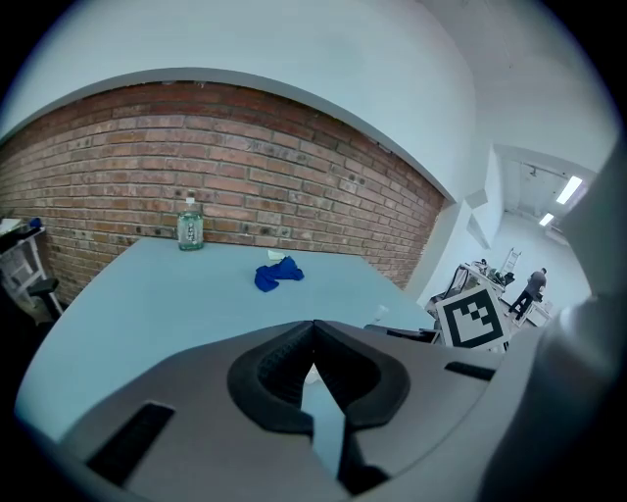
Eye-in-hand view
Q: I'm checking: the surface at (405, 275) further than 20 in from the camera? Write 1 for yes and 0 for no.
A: 1
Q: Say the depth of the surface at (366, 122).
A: 20 in
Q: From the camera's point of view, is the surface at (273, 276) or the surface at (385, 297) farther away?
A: The surface at (385, 297)
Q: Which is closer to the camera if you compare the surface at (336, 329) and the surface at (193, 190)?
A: The surface at (336, 329)
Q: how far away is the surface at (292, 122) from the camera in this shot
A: 21 in
